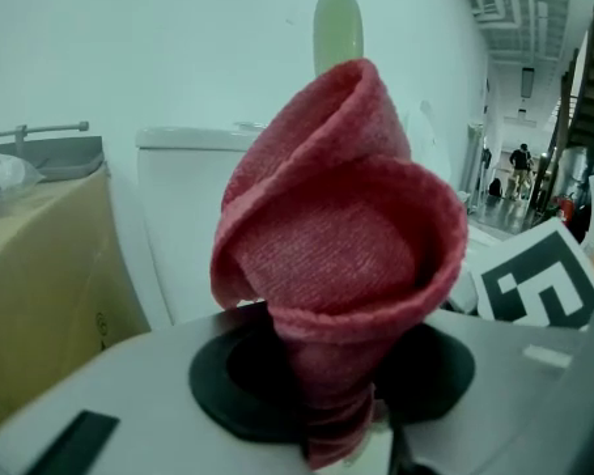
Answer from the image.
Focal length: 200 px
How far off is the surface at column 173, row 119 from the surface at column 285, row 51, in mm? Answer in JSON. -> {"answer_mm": 343}
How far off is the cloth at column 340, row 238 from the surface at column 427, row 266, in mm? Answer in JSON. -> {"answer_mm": 35}
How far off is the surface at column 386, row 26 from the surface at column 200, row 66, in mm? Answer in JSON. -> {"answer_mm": 749}
